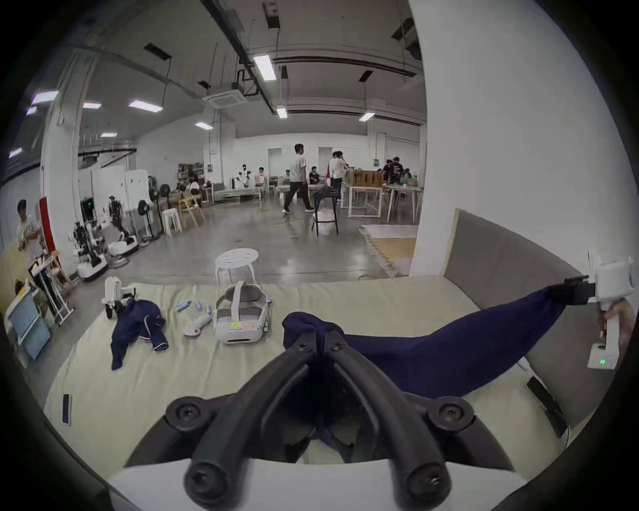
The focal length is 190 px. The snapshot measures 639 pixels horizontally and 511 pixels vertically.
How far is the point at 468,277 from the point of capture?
722 mm

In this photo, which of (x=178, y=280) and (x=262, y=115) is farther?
(x=262, y=115)

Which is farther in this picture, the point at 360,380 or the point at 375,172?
the point at 375,172

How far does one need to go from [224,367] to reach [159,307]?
1.676 feet

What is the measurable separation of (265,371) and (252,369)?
501 mm

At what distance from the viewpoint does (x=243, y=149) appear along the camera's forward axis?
17.548 ft

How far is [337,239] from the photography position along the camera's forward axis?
2942mm

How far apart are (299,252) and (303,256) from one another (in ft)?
0.443

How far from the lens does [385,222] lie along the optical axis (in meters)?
3.694

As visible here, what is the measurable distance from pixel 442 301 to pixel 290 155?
612.6 cm

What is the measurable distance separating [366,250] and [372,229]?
2.654 feet

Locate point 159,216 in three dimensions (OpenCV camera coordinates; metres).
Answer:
(-3.733, -0.936, 3.301)

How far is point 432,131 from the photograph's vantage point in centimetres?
94.6

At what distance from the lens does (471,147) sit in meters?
0.653

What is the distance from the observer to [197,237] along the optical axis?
3.059 meters

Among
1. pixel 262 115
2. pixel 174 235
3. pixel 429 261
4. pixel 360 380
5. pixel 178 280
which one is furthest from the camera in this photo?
pixel 262 115

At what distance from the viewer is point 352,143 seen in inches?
211.88

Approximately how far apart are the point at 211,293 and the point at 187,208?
4.022 metres

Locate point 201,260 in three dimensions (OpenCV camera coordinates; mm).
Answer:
(-1611, 60, 2253)

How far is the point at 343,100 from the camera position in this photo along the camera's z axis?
5.068m

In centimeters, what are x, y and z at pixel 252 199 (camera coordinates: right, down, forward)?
(-233.7, -197.8, 609.1)

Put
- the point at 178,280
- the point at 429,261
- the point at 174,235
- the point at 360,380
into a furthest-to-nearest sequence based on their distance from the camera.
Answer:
the point at 174,235 → the point at 178,280 → the point at 429,261 → the point at 360,380

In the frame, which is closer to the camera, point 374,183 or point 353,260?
point 353,260
